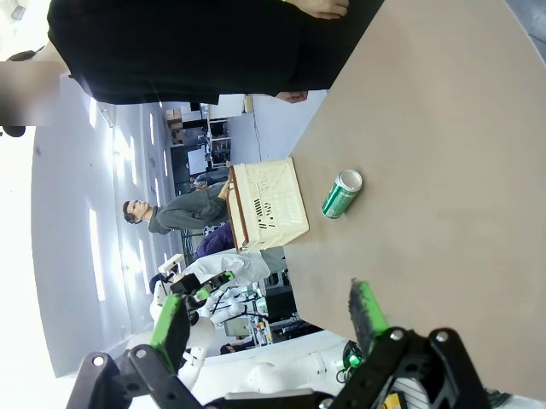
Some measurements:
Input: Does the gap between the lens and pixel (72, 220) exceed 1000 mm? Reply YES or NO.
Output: YES
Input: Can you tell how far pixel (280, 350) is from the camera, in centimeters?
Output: 212.2
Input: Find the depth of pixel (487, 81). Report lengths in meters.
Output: 0.259
